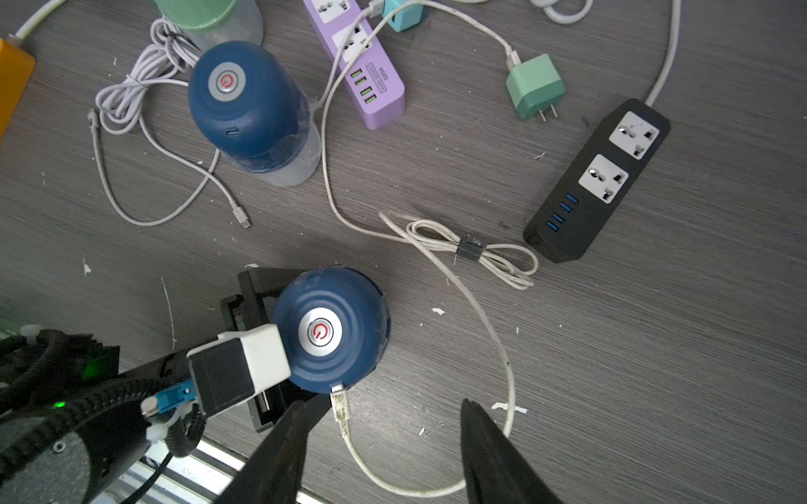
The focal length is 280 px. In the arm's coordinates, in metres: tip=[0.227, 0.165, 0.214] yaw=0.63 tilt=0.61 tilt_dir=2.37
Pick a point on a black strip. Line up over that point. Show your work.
Black strip: pixel (598, 178)
Spot straight below the gripper: (412, 334)
Offset right in the picture ≈ 0.176 m
Offset up in the picture ≈ 0.141 m
Picture right, in the arm's axes = (cos(yaw), sin(yaw)) = (cos(0.63), sin(0.63)) = (0.808, 0.589)
Picture up, in the arm's axes = (-sin(yaw), cos(yaw)) = (-0.589, 0.808)
Move = offset right × picture right + offset up × picture up = 0.176 × (0.808, 0.589) + 0.141 × (-0.589, 0.808) = (0.059, 0.218) m
Target = tip + move = (0.227, 0.165) + (0.059, 0.218) = (0.286, 0.383) m
Length of the move = √(0.059² + 0.218²) = 0.226 m
Lined up to begin with (within 0.02 m)? 0.226 ≥ 0.02, so no
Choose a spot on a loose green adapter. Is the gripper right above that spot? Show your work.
Loose green adapter: pixel (535, 87)
Spot straight below the gripper: (412, 334)
Offset right in the picture ≈ 0.126 m
Offset up in the picture ≈ 0.234 m
Picture right, in the arm's axes = (cos(yaw), sin(yaw)) = (cos(0.63), sin(0.63)) = (0.808, 0.589)
Picture up, in the arm's axes = (-sin(yaw), cos(yaw)) = (-0.589, 0.808)
Move = offset right × picture right + offset up × picture up = 0.126 × (0.808, 0.589) + 0.234 × (-0.589, 0.808) = (-0.036, 0.263) m
Target = tip + move = (0.227, 0.165) + (-0.036, 0.263) = (0.191, 0.428) m
Length of the move = √((-0.036)² + 0.263²) = 0.265 m
Lined up (within 0.02 m)? 0.265 ≥ 0.02, so no
